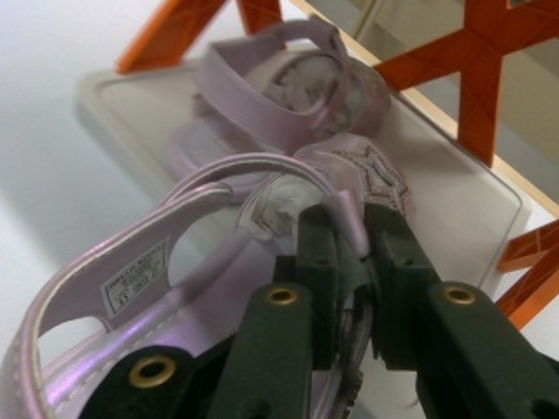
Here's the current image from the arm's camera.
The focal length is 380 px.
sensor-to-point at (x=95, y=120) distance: 198 mm
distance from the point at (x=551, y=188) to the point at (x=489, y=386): 1800 mm
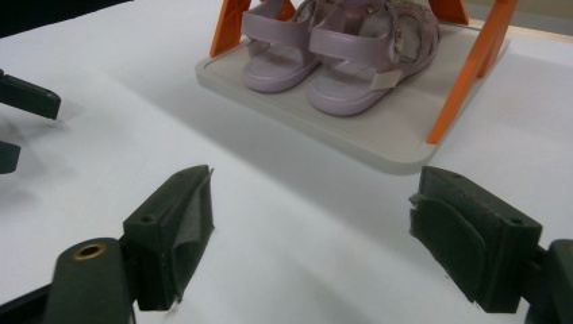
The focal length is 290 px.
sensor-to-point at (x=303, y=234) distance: 172 mm
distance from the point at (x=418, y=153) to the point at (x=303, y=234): 96 mm
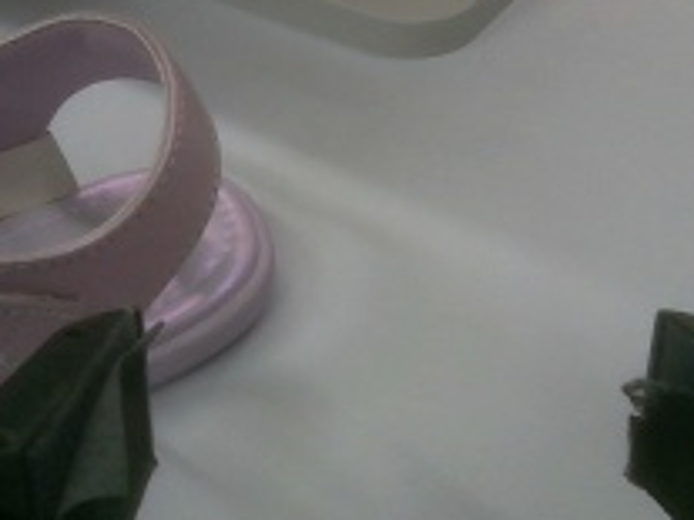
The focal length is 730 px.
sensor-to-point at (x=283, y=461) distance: 139 mm
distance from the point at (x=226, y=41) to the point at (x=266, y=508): 157 mm
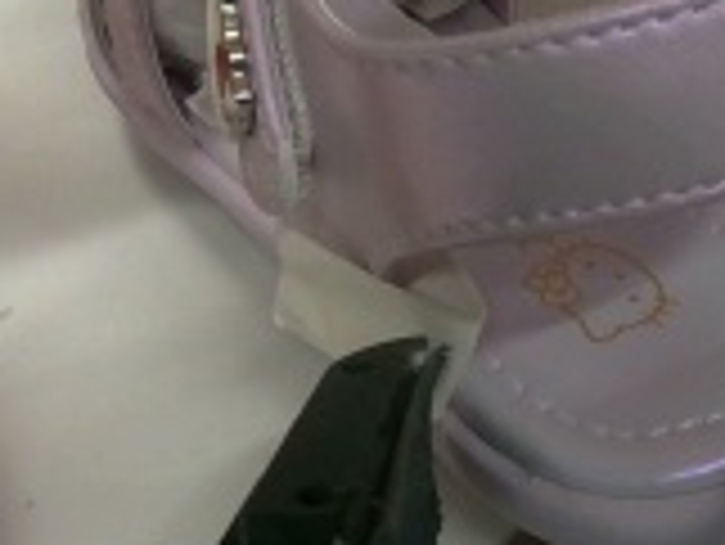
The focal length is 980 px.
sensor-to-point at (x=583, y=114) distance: 72 mm
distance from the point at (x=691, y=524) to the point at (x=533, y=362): 22 mm
